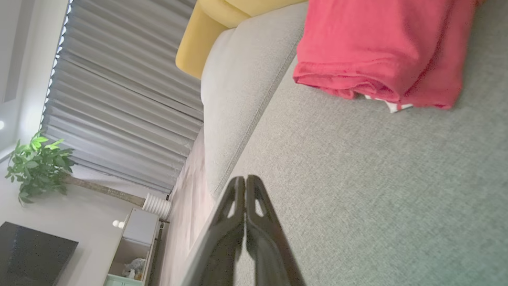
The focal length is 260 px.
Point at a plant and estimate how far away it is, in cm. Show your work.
Pixel: (38, 166)
Edges: (33, 197), (47, 138)
Size in pixels = sqrt((47 - 33)^2 + (197 - 138)^2) = 61 px
Actual size: about 71.2 cm
Depth = focal length * actual size / size in pixels = 260 * 71.2 / 61 = 303.5 cm
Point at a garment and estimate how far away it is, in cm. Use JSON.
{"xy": [389, 28], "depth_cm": 14.7}
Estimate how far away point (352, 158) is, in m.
0.186
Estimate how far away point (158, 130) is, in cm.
374.4
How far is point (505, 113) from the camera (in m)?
0.114
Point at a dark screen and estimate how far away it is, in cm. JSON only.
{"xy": [1, 279], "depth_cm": 197.9}
